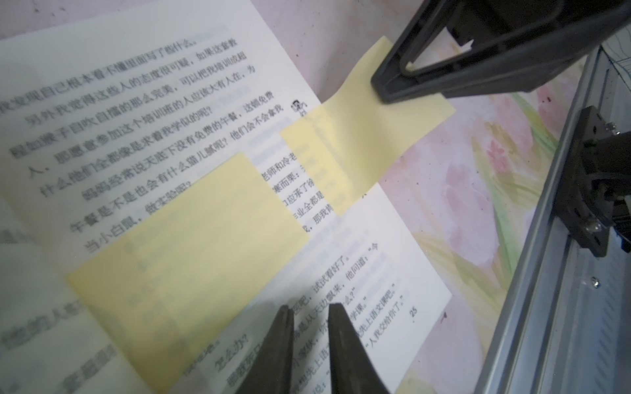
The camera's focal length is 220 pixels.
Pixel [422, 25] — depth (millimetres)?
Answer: ~113 mm
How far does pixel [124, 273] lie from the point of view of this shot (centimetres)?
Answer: ~8.4 cm
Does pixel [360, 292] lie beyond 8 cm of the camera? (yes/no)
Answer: Yes
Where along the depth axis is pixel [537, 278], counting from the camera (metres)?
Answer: ~0.186 m
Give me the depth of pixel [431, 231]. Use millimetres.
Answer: ~150 mm
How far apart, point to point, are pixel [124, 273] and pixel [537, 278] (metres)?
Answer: ~0.284 m
